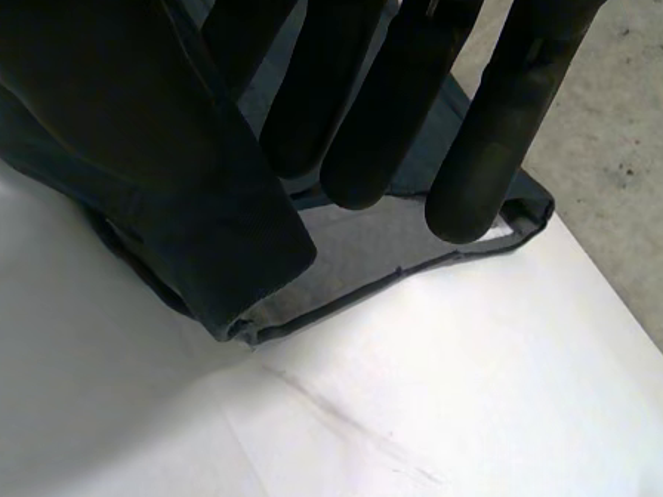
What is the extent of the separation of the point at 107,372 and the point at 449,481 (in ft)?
0.442

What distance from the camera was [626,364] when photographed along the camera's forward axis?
18.90 inches

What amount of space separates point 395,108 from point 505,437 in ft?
0.616

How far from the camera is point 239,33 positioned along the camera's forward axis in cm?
13.1

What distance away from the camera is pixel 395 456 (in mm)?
205

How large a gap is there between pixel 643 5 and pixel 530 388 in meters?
0.438

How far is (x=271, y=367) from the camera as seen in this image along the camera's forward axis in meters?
0.185

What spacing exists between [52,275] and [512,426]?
215 millimetres

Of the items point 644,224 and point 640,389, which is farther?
point 644,224

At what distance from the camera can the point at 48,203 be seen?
0.159m

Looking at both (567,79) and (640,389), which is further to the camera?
(567,79)

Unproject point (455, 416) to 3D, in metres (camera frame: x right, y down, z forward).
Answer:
(0.050, 0.069, 0.246)

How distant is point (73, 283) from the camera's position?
0.494ft

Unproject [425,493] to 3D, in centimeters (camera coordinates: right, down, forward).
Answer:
(3.2, 8.3, 20.5)

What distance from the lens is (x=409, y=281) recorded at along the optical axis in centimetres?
28.4

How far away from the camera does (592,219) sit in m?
0.616

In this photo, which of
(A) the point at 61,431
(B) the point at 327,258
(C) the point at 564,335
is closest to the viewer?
(A) the point at 61,431

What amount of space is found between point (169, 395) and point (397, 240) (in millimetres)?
166

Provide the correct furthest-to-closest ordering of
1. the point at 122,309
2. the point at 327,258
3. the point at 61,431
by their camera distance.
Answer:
the point at 327,258, the point at 122,309, the point at 61,431

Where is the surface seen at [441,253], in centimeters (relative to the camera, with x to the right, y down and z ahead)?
(6.0, 0.3, 32.6)

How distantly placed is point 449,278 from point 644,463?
181 mm

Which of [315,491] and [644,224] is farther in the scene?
[644,224]

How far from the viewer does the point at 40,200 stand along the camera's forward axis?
0.515ft
